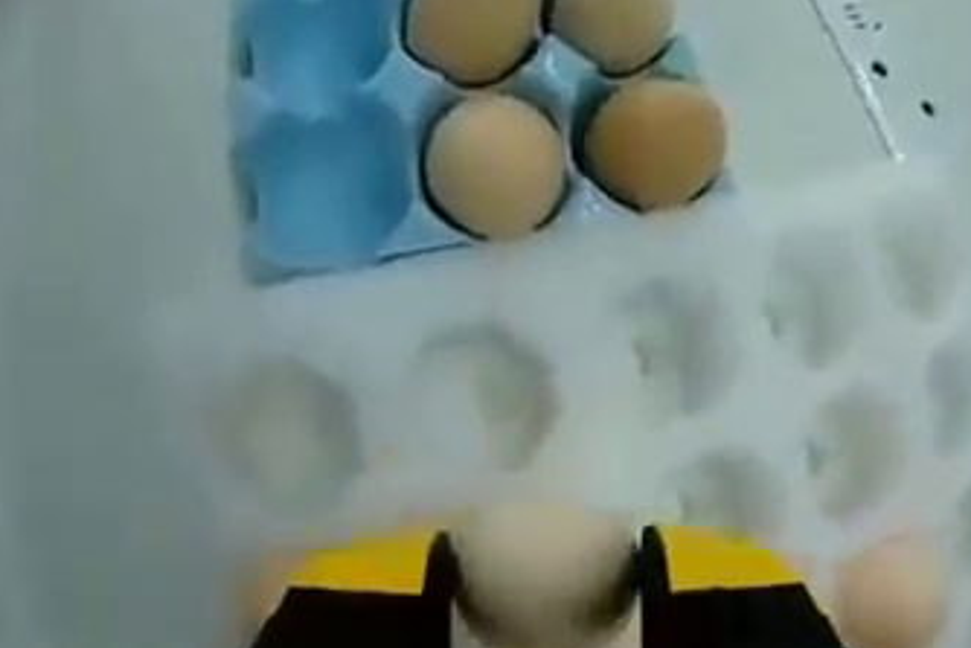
Would you mind estimating how wide the pale tan egg seen at (495, 149) is, in cm? Digits only.

3.8

Looking at this photo, what's the depth of the pale tan egg seen at (495, 149), in cm? Digits only.

16.2

